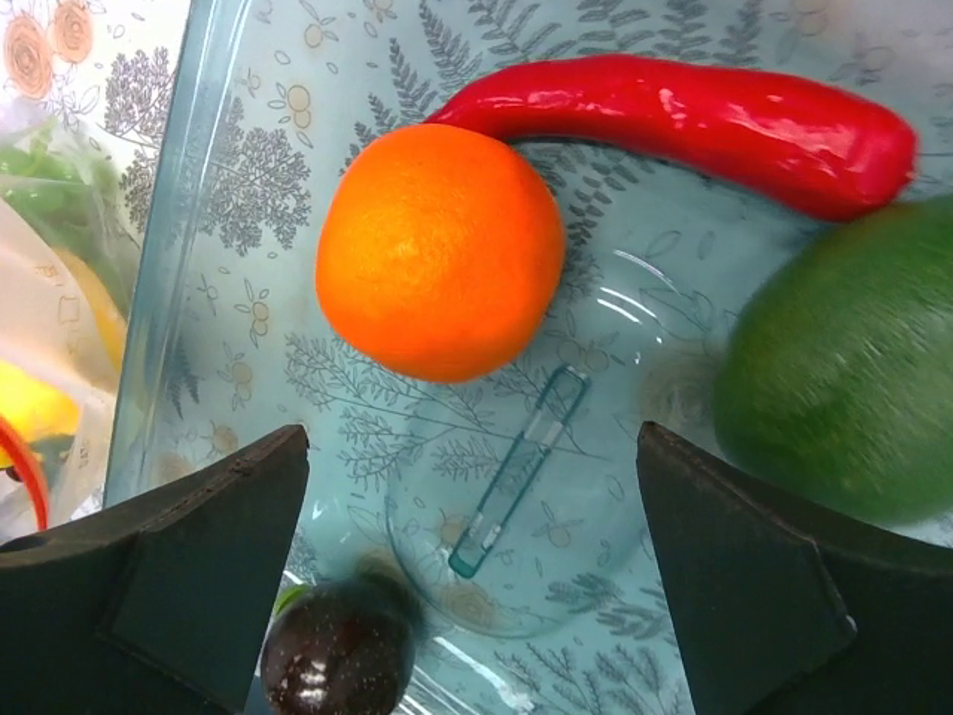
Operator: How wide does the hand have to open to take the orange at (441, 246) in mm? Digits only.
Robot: 66
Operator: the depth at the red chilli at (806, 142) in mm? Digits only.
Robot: 138
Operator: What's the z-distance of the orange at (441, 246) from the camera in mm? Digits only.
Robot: 146
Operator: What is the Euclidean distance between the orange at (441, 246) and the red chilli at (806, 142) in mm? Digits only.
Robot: 91
